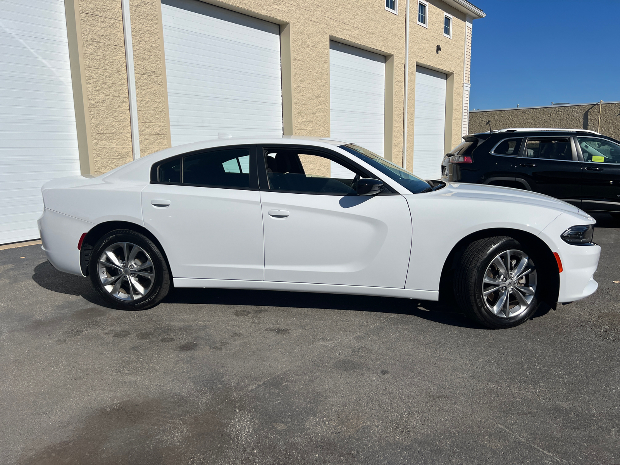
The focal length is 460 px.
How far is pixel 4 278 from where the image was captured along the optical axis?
5.57 meters

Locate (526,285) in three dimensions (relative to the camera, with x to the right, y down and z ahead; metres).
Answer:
(1.79, 0.43, 3.83)

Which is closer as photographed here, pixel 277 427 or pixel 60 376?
pixel 277 427

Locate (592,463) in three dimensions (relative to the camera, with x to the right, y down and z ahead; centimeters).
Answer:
(136, 111, 223)

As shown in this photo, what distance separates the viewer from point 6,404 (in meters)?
2.81

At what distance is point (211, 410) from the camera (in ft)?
8.91

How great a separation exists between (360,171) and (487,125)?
3069 cm

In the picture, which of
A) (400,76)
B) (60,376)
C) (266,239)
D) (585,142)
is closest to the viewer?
(60,376)

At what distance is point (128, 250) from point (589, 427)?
3.73m

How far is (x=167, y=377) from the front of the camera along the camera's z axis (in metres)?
3.11

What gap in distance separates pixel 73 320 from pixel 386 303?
9.45 ft

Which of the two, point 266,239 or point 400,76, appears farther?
point 400,76

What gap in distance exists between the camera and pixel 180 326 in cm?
396

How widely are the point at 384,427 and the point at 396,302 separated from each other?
2.04 meters

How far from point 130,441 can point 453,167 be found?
23.3 ft

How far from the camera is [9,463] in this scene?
2283mm

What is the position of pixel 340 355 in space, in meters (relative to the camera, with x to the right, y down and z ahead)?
(0.22, 0.90, 3.37)

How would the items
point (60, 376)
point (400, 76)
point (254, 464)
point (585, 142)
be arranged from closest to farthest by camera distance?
point (254, 464), point (60, 376), point (585, 142), point (400, 76)

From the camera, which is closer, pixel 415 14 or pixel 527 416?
pixel 527 416

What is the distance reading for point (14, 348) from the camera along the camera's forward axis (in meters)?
3.60

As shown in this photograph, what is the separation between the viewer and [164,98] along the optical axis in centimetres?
887

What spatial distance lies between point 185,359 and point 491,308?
2.44 meters

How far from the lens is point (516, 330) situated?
12.5 feet
